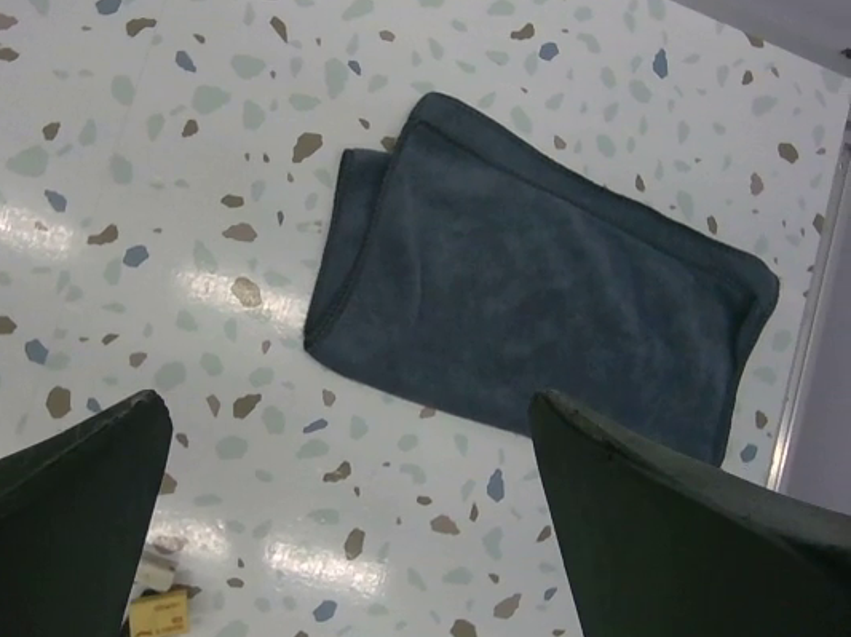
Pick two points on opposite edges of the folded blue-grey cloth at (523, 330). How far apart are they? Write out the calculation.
True span: about 18.2 cm
Edge pixels: (491, 425), (578, 176)
Apparent span = sqrt((578 - 491)^2 + (425 - 176)^2) = 264 px
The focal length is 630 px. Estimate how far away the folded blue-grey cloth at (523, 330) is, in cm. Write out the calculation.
Distance from the camera = focal length * true span / apparent span = 630 * 18.2 / 264 = 43.4 cm
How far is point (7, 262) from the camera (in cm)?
37.3
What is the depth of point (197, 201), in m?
0.394
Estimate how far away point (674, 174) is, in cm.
45.9
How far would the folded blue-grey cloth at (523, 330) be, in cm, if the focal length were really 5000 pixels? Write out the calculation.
Distance from the camera = focal length * true span / apparent span = 5000 * 18.2 / 264 = 344.7 cm
